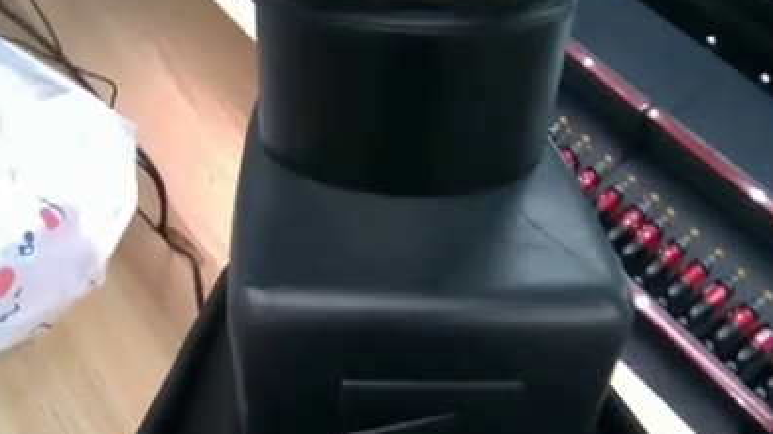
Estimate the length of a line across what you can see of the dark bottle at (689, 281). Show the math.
Actual span: about 21.7 cm
Edges: (667, 307), (720, 249)
Span in pixels = sqrt((720 - 667)^2 + (307 - 249)^2) = 79 px
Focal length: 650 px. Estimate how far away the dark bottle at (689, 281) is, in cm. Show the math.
Distance from the camera = focal length * actual span / span in pixels = 650 * 21.7 / 79 = 178.5 cm
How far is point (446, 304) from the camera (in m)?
0.056
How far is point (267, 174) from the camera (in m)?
0.069
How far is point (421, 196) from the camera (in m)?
0.066
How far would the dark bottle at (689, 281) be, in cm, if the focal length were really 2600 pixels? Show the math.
Distance from the camera = focal length * actual span / span in pixels = 2600 * 21.7 / 79 = 714.2 cm
